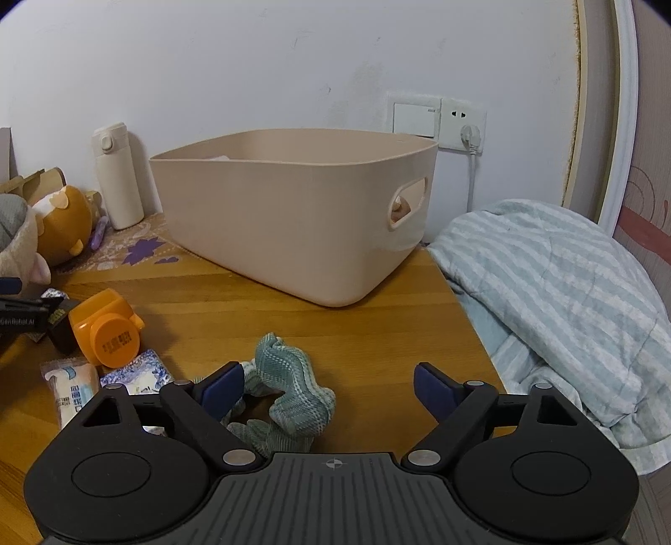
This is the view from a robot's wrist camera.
beige plastic container visible: yes
pixel x=318, y=319 distance from viewpoint: 24.5 cm
camera depth of pixel x=402, y=51: 36.5 cm
camera proximity the striped blanket at x=562, y=302 vs pixel x=305, y=201: pixel x=305, y=201
pixel x=288, y=335 compared to the wall socket, nearer: pixel x=288, y=335
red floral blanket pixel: not in this picture
